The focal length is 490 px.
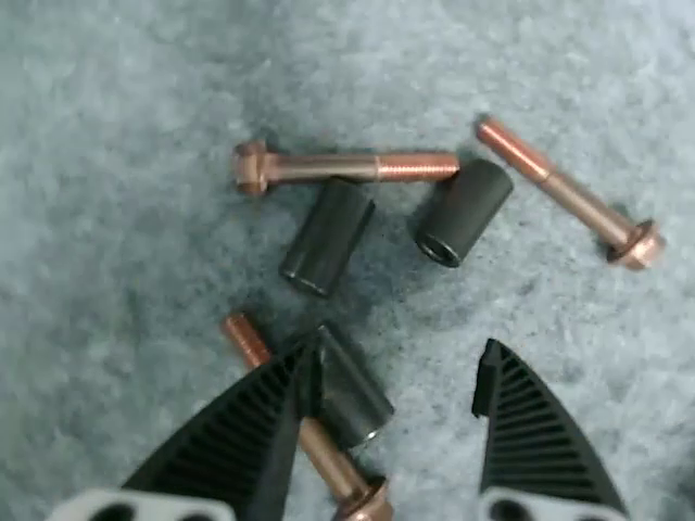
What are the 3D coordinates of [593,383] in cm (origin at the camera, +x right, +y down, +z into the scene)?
(7.8, 4.1, 16.5)

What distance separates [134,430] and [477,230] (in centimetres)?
11.9

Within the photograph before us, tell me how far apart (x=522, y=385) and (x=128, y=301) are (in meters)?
0.11

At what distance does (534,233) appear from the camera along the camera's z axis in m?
0.17

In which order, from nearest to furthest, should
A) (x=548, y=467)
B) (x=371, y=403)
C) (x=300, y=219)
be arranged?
(x=548, y=467) → (x=371, y=403) → (x=300, y=219)

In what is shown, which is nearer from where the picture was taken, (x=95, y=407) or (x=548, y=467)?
(x=548, y=467)

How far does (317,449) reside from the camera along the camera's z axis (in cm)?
14.0

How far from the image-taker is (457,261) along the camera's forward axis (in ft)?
0.51

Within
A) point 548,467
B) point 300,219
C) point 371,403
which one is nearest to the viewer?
point 548,467

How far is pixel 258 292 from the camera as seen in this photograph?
0.505 feet

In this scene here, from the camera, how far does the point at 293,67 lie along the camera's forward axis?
6.67 inches

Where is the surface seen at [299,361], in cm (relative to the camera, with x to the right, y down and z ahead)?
(-1.4, 2.3, 11.1)

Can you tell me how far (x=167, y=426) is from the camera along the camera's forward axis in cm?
14.3

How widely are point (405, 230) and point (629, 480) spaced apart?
0.11m

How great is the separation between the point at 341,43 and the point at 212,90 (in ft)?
0.16

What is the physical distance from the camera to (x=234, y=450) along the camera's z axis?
0.09 m

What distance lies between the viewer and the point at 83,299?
0.478ft

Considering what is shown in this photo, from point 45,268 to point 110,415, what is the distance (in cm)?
4.7

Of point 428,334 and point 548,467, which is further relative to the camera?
point 428,334

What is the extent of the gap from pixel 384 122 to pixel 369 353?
80 millimetres

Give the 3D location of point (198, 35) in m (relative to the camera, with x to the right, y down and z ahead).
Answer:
(-0.054, -0.076, 0.166)

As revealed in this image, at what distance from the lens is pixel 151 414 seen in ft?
0.47

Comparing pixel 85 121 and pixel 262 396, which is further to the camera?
pixel 85 121
